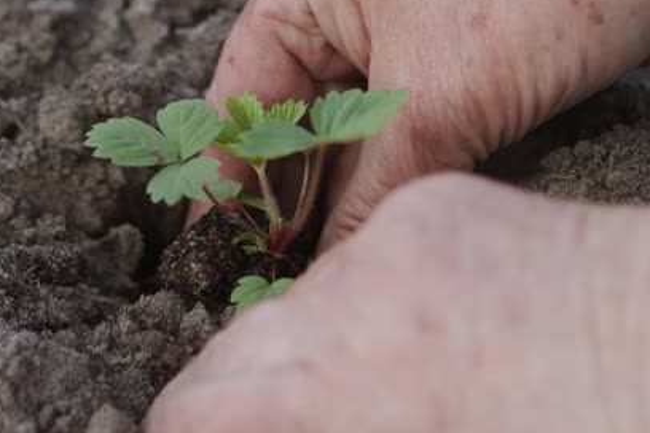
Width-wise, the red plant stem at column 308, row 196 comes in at 0.002 m.
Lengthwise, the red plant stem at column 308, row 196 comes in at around 0.029 m.
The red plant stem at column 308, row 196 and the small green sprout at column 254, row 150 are 0.037 m apart.
